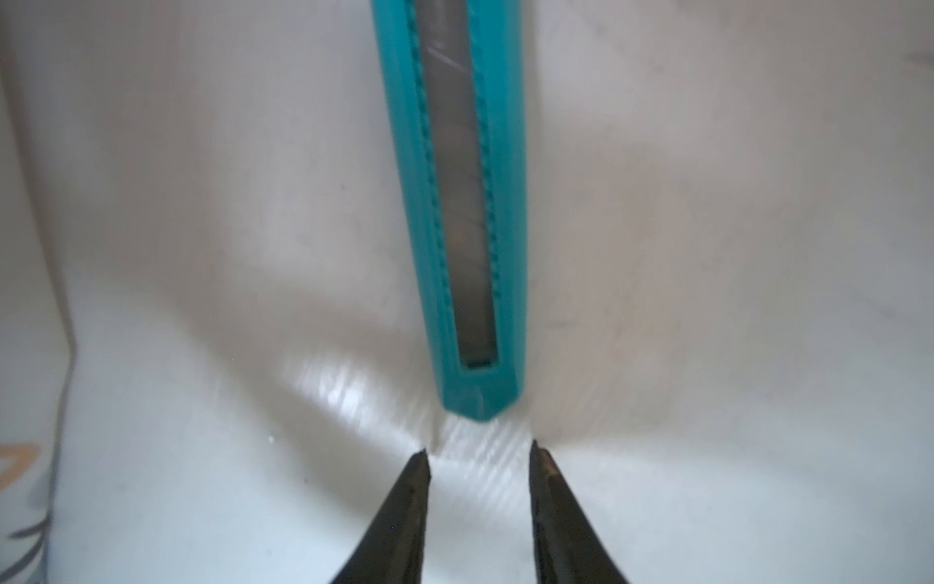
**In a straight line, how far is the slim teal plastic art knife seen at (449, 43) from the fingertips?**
0.104 metres

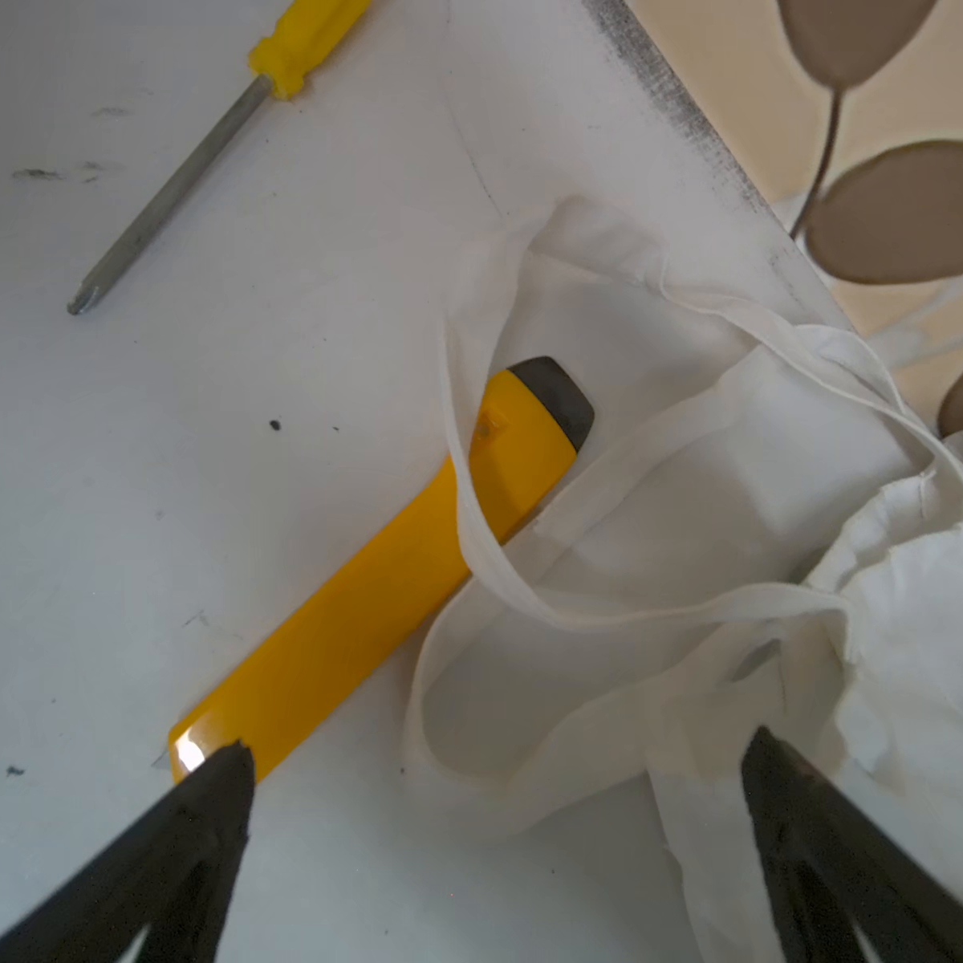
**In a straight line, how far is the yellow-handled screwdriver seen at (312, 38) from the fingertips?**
0.229 metres

